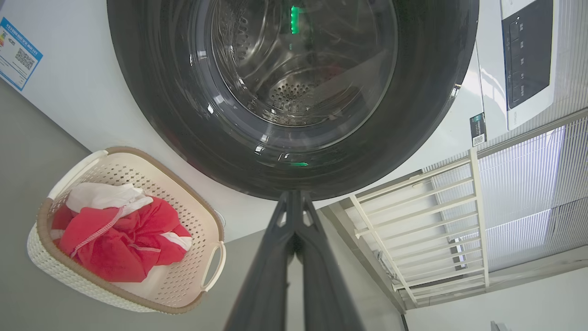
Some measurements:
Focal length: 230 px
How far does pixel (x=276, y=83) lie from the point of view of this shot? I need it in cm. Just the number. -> 38.4
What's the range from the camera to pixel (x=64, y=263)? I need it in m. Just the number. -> 0.243
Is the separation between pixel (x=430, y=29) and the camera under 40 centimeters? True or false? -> True
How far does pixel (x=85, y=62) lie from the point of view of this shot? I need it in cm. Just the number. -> 33.8
